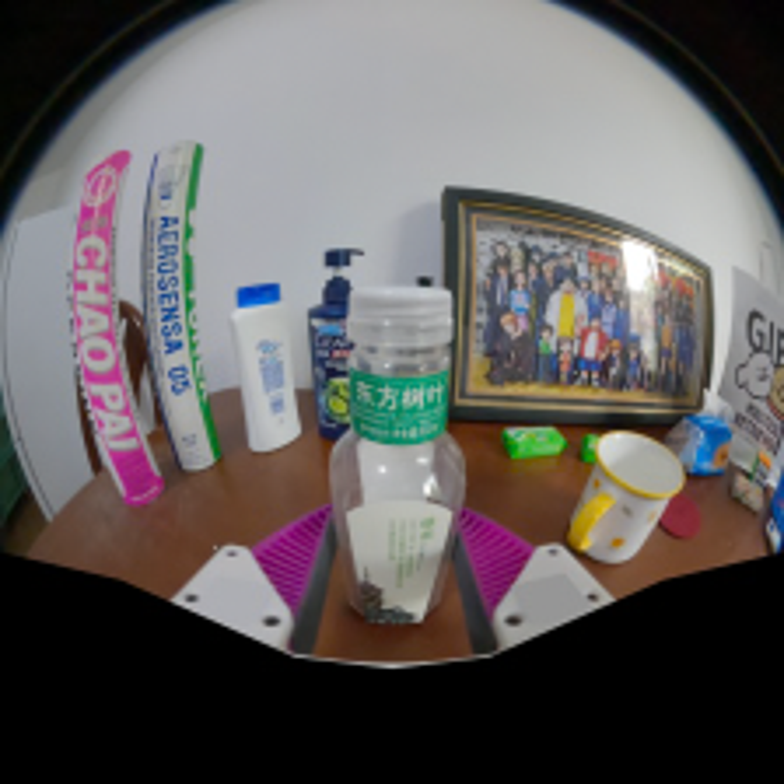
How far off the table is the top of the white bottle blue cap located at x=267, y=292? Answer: 197 millimetres
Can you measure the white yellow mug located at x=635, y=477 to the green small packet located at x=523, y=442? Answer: 152 millimetres
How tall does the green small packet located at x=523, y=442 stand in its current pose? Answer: 23 millimetres
